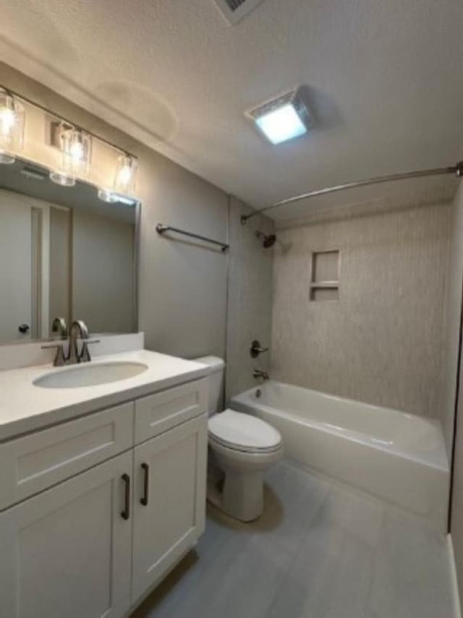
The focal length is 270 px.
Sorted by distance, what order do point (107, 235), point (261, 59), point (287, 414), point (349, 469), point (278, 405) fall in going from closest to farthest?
point (261, 59) < point (107, 235) < point (349, 469) < point (287, 414) < point (278, 405)

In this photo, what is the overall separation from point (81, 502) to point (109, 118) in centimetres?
159

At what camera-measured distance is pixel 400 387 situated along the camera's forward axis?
209 centimetres

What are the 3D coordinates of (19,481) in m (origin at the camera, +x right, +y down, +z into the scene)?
(-0.51, 0.42, 0.65)

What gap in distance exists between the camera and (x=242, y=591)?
109 centimetres

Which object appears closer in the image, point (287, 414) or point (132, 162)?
point (132, 162)

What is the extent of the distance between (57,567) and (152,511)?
0.31 m

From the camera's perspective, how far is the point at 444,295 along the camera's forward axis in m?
1.93

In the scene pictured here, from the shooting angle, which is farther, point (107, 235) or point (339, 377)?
point (339, 377)

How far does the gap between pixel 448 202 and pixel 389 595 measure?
2304mm

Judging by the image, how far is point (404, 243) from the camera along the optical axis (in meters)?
2.07

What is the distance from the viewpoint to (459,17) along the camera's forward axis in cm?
78

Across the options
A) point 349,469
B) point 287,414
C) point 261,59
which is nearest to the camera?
point 261,59

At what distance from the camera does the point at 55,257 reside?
121cm

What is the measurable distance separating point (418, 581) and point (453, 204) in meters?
2.16

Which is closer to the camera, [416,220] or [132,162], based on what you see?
[132,162]

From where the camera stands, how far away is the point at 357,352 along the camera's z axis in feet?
7.45

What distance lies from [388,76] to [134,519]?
6.07ft

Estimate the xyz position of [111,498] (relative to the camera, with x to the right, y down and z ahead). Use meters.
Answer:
(-0.38, 0.61, 0.85)

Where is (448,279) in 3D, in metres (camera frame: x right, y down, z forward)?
(1.53, -0.21, 1.87)

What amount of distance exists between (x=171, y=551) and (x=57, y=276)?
1260 mm

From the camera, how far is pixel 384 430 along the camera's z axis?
2115 mm

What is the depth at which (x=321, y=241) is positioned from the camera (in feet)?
8.07
